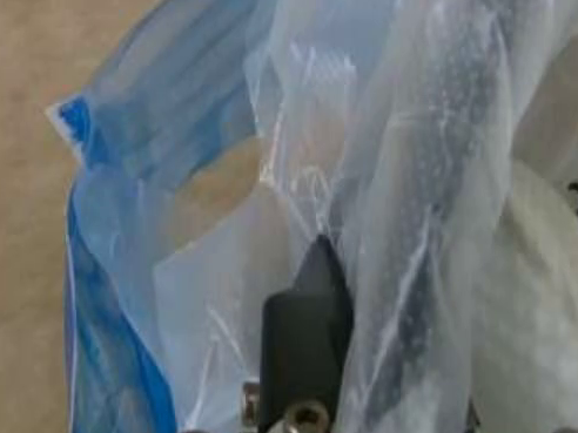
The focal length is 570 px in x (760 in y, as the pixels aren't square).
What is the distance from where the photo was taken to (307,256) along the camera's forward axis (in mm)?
141

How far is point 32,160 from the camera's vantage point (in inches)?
17.67

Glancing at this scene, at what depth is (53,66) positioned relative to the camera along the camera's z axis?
47.4cm

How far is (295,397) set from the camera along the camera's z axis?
104mm

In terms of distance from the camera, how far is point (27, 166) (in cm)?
44.7
